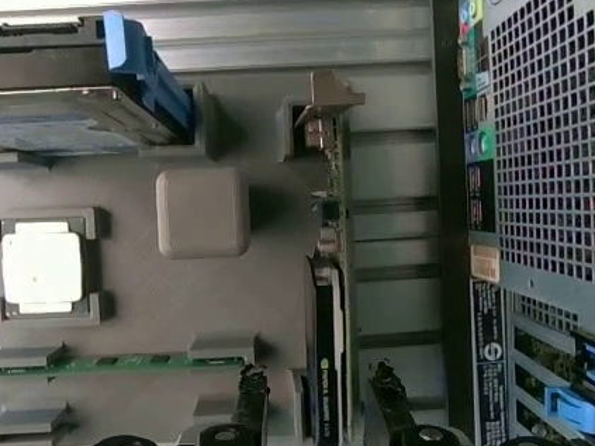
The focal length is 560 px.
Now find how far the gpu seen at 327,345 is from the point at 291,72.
about 16.1 cm
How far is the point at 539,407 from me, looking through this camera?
about 27.3 cm
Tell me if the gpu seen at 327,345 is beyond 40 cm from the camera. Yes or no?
no
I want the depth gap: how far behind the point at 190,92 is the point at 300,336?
about 4.4 cm
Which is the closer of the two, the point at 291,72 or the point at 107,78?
the point at 107,78
